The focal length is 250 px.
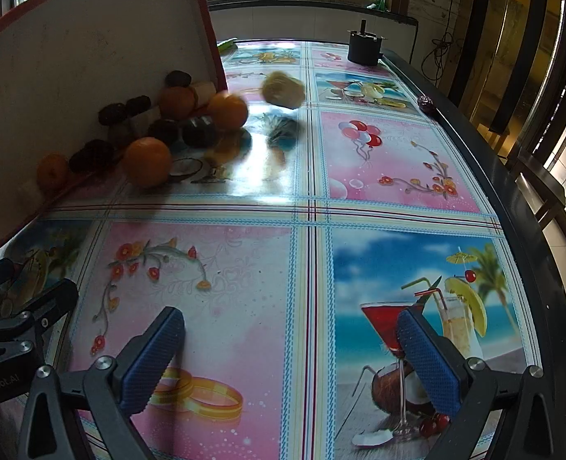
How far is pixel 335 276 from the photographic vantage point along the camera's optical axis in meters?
0.126

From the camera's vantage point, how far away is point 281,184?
0.547 feet

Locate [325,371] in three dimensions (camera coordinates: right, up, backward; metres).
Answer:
(0.018, -0.061, -0.096)

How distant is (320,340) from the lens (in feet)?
0.347

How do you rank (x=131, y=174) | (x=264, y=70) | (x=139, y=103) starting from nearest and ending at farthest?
(x=131, y=174), (x=139, y=103), (x=264, y=70)

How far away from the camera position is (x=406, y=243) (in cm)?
13.7

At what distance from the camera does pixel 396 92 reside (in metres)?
0.289

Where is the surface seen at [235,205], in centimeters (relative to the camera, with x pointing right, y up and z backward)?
(-3.0, 1.6, -15.6)

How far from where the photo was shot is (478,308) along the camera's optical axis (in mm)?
108

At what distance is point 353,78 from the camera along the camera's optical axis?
310mm

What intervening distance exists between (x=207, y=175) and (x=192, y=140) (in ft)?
0.122

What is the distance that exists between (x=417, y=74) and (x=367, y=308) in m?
0.444

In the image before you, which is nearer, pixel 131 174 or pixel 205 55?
pixel 131 174

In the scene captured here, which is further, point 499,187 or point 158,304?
point 499,187

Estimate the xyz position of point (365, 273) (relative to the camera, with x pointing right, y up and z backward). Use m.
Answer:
(0.043, -0.023, -0.126)

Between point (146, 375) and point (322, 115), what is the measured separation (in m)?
0.244

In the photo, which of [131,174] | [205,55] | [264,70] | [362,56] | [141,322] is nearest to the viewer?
[141,322]

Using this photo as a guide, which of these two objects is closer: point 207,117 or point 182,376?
point 182,376

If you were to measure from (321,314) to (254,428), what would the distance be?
0.062 m

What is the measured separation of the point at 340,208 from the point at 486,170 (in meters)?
0.160

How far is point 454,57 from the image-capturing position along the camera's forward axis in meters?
0.858

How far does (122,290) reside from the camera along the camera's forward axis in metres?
0.120
